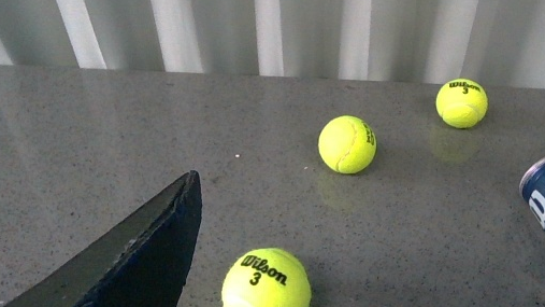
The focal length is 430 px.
Input: Could you tell me how far to the left or right the ball at <267, 295> is from the fingers? [centimetres]
Output: Left 5.7cm.
Input: if the hand moves 5cm straight ahead, does it still fall short of the ball at <267, 295>
Output: Yes.
